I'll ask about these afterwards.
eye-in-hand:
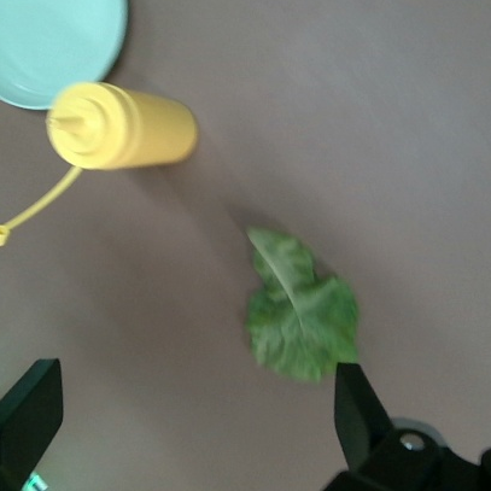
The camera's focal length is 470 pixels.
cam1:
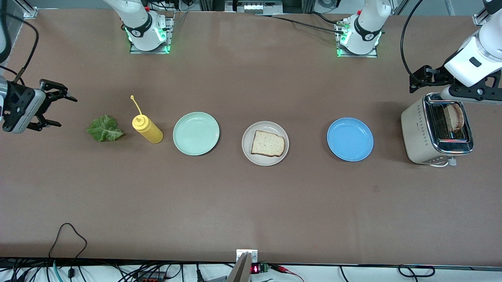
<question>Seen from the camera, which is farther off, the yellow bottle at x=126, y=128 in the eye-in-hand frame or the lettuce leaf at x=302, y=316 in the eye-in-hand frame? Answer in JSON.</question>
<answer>{"estimate": "lettuce leaf"}</answer>
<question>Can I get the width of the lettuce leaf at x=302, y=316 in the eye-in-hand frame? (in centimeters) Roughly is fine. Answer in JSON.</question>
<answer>{"estimate_cm": 11}</answer>
